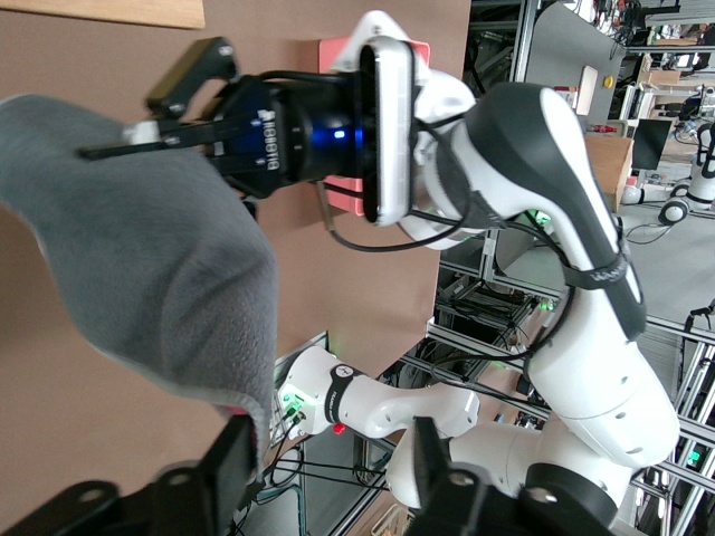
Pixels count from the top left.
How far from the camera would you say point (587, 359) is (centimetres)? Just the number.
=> 35.9
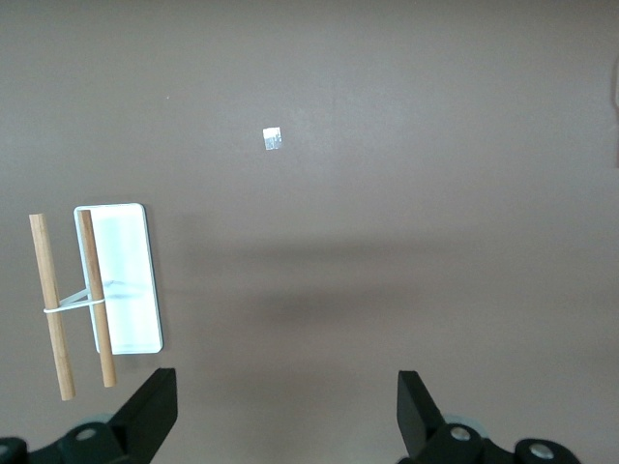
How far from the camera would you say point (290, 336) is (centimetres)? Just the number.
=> 59.4
